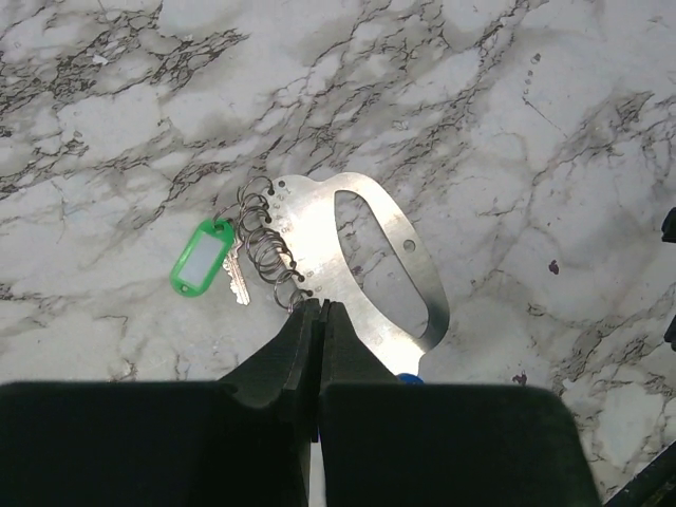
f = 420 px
**Is the arm lined up on the green-tagged key at [201, 261], give or take 5 cm?**
no

**How much more must the gripper move forward for its fingers to be level with the green-tagged key at [201, 261]? Round it.**
Looks like 7 cm.

